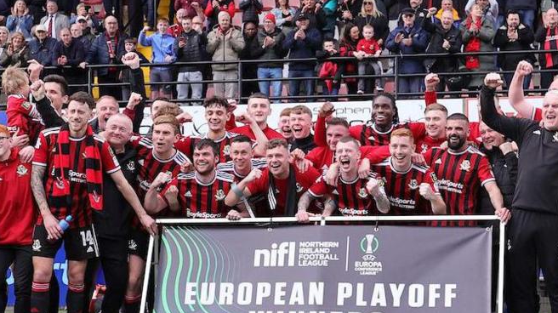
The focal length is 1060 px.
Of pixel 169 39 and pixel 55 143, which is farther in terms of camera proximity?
pixel 169 39

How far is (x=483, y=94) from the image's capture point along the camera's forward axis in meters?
8.13

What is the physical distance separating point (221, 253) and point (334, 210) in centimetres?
99

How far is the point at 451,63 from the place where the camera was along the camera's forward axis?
1578cm

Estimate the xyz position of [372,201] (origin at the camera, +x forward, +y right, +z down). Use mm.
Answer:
(8612, 761, 365)

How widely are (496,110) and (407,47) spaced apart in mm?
7747

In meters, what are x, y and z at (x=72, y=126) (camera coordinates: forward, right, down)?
(8.57, -1.65, -0.24)

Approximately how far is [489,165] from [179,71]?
382 inches

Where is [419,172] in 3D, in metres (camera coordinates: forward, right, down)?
(8.52, 1.14, 0.13)

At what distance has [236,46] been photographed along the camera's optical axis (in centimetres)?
1684

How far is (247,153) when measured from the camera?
8696 mm

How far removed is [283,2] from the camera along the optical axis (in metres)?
17.7

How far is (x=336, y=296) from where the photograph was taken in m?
8.29

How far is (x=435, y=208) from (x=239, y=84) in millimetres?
8524

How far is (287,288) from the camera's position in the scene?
8.40m

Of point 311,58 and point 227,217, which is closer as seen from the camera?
point 227,217

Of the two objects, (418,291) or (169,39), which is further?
(169,39)

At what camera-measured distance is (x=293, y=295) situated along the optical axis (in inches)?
330

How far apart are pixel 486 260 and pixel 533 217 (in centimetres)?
50

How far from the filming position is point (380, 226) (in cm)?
837

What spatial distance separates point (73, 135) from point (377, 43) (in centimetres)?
825
